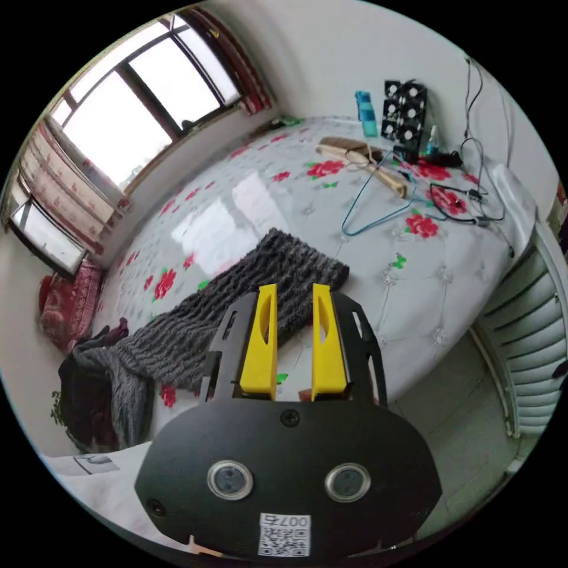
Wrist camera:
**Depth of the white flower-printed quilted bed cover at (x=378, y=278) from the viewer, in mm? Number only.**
320

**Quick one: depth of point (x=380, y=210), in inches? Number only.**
15.5

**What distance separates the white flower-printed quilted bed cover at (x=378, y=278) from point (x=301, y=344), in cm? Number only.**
21.1

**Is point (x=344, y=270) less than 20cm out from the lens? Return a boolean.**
False

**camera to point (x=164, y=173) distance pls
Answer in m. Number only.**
1.213

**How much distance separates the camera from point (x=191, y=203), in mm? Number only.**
922

